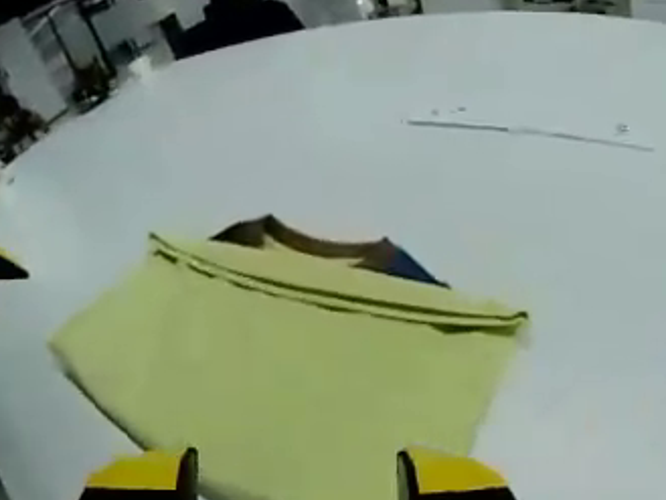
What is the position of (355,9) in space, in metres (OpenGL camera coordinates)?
(0.189, 1.738, -2.753)

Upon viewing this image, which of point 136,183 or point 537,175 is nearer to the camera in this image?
point 537,175

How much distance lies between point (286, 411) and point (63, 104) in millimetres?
6336

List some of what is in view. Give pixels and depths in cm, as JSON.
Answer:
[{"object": "yellow garment", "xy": [286, 365], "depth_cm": 27.7}, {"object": "dark brown strip", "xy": [308, 245], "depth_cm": 36.6}]

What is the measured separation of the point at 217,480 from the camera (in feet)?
0.720

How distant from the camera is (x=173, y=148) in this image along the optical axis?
0.686 m

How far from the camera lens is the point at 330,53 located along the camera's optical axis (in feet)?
2.792

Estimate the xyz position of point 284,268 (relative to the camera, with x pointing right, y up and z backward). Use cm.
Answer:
(-3.9, -1.5, -34.5)

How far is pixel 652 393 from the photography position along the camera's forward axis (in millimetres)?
185

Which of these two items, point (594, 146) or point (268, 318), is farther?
point (594, 146)

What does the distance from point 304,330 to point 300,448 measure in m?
0.088

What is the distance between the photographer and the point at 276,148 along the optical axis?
55.2 cm

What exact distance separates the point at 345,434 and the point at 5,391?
1.209ft

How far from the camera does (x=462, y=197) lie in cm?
36.7

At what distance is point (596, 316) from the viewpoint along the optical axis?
9.34 inches

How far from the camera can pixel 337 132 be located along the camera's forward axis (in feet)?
1.759

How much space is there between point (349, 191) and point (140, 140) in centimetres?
57.3

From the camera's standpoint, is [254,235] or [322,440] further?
[254,235]
